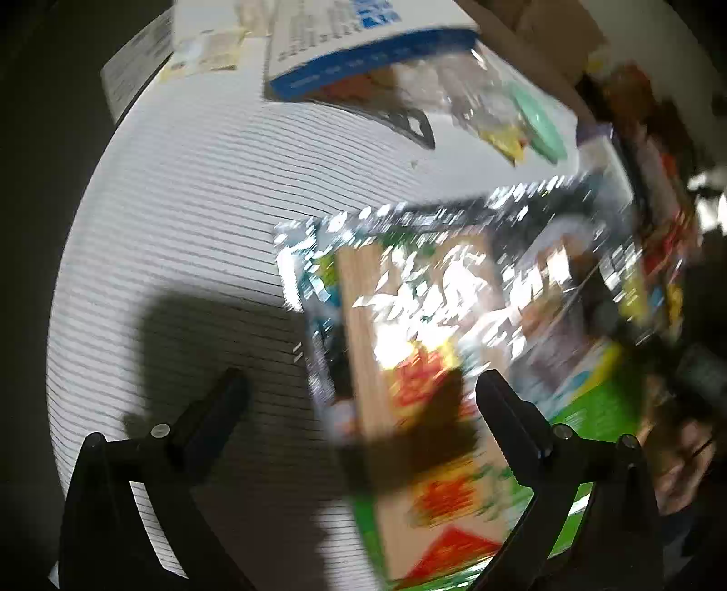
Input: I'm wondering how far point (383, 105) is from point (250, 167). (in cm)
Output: approx 12.7 centimeters
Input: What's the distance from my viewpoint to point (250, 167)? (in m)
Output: Somewhere near 0.139 meters.
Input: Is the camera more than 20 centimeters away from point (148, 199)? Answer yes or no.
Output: no
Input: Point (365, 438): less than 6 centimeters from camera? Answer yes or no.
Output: no
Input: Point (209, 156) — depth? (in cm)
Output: The depth is 12.9 centimeters.
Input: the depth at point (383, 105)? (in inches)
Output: I'd say 7.5 inches.
